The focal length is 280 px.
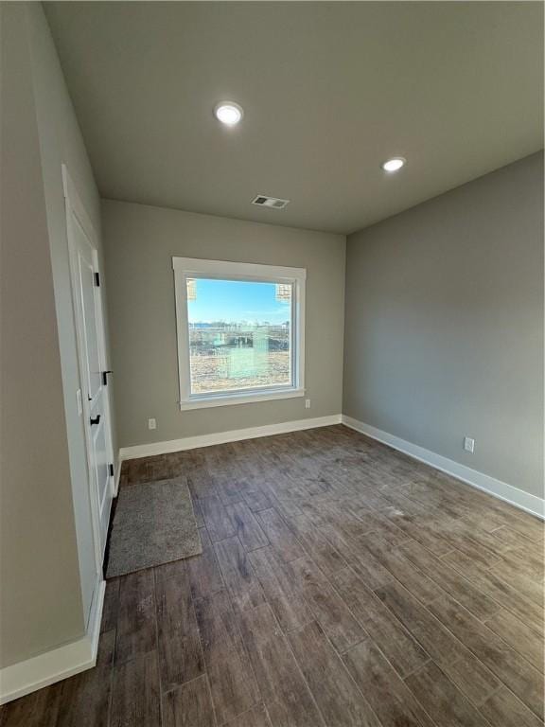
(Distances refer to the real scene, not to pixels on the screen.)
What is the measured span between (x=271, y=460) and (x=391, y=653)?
1.93 meters

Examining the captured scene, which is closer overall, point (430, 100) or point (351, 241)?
point (430, 100)

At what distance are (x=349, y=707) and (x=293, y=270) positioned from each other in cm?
363

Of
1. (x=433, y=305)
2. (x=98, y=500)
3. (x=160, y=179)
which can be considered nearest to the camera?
(x=98, y=500)

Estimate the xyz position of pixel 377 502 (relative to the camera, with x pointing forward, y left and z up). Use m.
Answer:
(2.37, -0.87, -1.16)

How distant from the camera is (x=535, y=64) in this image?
4.54ft

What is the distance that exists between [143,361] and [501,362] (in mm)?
3426

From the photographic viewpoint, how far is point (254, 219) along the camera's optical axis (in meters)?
3.34

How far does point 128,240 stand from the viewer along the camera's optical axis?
2932 millimetres

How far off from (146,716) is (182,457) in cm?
220

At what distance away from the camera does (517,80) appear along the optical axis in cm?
147

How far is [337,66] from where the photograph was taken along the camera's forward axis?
138 centimetres

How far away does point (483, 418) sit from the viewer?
2529 mm

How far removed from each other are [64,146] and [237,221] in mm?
2129

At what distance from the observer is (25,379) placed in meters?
1.03

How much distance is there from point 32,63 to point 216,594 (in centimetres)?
243

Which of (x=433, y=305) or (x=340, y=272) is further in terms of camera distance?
(x=340, y=272)

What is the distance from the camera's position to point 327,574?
66.2 inches

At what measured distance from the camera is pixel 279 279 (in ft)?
12.1

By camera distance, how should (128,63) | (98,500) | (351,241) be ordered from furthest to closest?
(351,241) > (98,500) > (128,63)

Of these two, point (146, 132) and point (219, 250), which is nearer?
point (146, 132)

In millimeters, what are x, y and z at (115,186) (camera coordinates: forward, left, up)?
(2564, 1416, 1595)

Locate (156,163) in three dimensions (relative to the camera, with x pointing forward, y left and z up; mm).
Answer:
(2180, 891, 1538)
